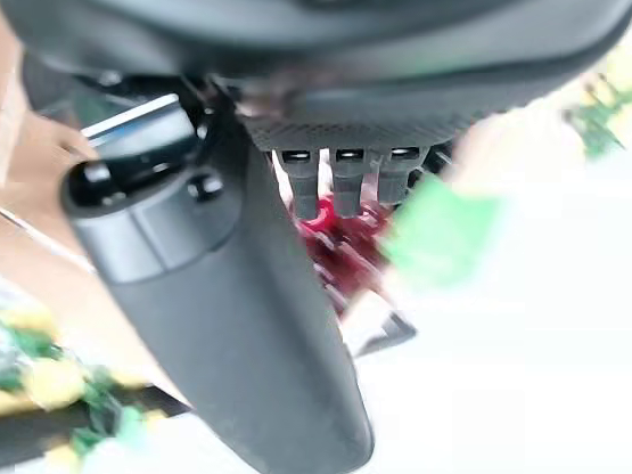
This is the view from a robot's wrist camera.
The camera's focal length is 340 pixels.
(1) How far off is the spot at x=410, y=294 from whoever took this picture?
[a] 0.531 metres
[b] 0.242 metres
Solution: [b]
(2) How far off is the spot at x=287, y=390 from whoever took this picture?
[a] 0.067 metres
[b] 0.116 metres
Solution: [a]
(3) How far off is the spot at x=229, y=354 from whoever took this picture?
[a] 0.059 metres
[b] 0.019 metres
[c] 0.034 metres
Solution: [a]
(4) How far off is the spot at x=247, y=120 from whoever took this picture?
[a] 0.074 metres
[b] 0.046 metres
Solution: [a]
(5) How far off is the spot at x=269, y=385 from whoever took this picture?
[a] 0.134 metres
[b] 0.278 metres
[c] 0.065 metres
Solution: [c]
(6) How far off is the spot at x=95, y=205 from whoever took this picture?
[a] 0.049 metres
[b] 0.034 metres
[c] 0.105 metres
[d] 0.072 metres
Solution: [a]
